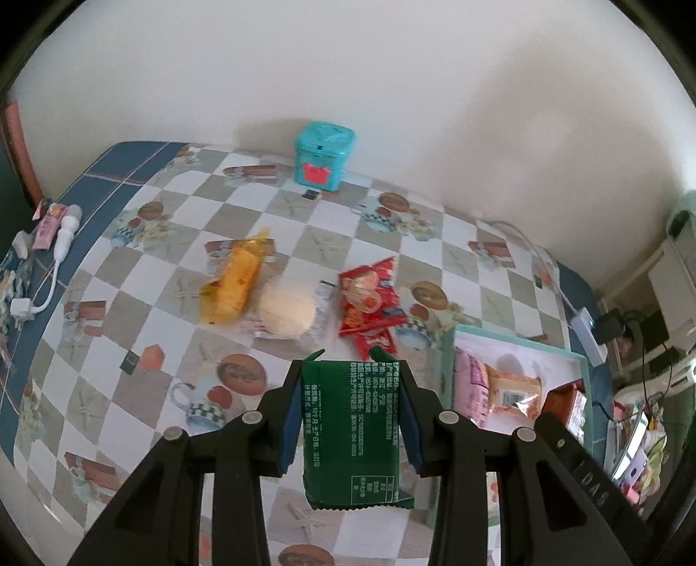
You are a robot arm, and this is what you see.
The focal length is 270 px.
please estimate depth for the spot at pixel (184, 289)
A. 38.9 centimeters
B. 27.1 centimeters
B. 27.1 centimeters

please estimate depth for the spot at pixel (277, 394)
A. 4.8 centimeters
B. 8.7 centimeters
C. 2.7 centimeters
B. 8.7 centimeters

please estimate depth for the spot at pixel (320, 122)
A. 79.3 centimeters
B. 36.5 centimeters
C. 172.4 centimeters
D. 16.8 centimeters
B. 36.5 centimeters

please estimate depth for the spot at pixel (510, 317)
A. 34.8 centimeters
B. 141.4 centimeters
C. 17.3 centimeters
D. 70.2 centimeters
A. 34.8 centimeters

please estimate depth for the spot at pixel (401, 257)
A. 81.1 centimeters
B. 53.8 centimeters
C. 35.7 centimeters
C. 35.7 centimeters

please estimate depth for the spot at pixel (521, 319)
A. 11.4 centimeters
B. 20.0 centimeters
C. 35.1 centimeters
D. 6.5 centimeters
C. 35.1 centimeters

